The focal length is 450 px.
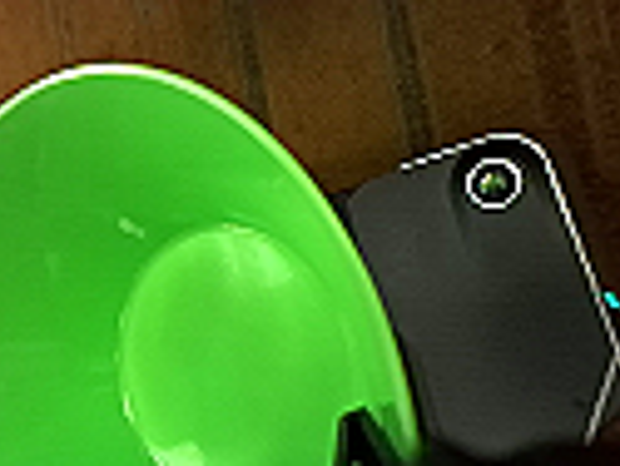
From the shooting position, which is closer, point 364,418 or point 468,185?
point 364,418

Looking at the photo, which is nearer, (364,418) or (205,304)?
(364,418)

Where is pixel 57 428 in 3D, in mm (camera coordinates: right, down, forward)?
(-102, 80, 182)

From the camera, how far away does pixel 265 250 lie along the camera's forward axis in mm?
176

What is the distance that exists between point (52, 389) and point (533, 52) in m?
0.744

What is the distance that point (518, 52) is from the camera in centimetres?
68.6

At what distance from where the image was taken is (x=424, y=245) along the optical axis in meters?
0.520

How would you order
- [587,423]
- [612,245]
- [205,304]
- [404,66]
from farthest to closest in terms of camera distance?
[404,66] → [612,245] → [587,423] → [205,304]

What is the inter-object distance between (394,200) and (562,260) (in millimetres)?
187

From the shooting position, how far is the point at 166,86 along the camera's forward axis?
0.457 ft

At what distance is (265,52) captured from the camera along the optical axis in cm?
91.5

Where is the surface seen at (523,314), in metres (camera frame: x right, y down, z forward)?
(0.227, 0.087, 0.476)

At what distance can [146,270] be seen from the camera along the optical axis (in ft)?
0.630

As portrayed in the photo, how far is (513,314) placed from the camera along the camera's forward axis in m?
0.479

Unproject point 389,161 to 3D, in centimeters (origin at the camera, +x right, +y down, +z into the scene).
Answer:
(14.2, -12.9, 80.4)

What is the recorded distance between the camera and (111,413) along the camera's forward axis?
0.616 feet

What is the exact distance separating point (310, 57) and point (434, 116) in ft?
0.905

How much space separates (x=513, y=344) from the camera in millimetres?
479

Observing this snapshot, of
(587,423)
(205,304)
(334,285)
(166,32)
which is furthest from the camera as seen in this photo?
(166,32)

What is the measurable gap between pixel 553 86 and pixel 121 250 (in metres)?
0.690

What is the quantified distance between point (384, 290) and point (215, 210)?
1.288 feet

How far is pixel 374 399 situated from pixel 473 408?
0.420 metres

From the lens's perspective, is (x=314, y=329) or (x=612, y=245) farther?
(x=612, y=245)
